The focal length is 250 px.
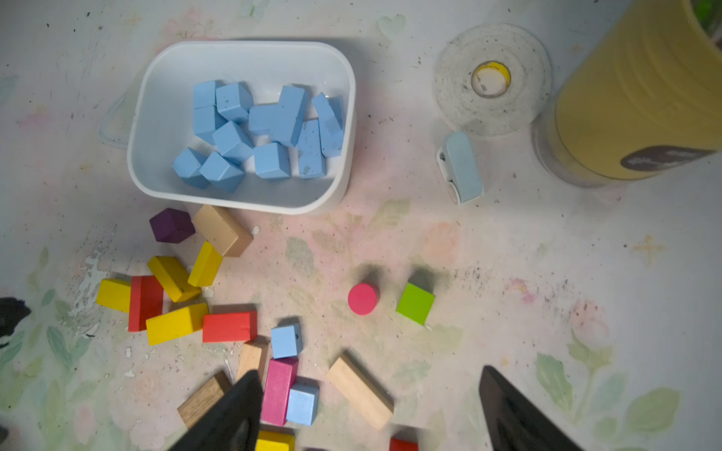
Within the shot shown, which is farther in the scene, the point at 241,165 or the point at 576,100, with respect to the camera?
the point at 241,165

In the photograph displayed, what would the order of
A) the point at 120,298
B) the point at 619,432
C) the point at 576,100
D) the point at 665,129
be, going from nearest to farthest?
1. the point at 665,129
2. the point at 576,100
3. the point at 619,432
4. the point at 120,298

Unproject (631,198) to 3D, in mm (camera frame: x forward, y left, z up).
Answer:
(258, -272, 34)

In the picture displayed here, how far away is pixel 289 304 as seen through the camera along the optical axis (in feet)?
0.980

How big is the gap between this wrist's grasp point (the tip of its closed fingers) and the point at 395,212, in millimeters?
213

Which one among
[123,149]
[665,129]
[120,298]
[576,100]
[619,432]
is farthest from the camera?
[123,149]

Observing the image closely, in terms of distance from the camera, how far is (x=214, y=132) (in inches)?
12.12

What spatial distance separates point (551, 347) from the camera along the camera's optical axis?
0.255 meters

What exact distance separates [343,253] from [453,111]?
196 millimetres

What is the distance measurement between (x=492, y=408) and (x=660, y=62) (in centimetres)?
20.1

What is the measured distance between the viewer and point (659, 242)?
0.251 meters

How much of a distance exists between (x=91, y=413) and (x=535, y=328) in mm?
543

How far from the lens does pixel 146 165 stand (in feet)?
0.941

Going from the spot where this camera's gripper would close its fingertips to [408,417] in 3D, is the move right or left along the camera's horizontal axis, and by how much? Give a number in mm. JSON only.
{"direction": "right", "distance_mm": 45}

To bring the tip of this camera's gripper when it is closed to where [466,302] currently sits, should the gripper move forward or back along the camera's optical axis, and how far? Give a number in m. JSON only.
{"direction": "forward", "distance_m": 0.176}

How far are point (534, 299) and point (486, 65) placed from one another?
0.807 ft

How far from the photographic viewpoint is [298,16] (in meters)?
0.343

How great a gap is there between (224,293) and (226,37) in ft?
1.090

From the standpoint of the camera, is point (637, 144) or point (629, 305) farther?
point (629, 305)

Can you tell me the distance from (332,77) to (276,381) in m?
0.322

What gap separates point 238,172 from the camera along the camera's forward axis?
314mm

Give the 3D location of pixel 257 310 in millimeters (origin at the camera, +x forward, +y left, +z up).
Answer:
(304, 128, -86)

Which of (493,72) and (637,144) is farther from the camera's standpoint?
(493,72)

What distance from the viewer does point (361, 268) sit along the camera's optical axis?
0.291 meters

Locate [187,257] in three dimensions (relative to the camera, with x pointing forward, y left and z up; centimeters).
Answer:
(32.6, 22.8, -2.8)

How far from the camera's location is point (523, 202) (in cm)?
27.3

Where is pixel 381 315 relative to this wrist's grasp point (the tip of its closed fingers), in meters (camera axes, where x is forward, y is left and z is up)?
(0.187, -0.019, -0.034)
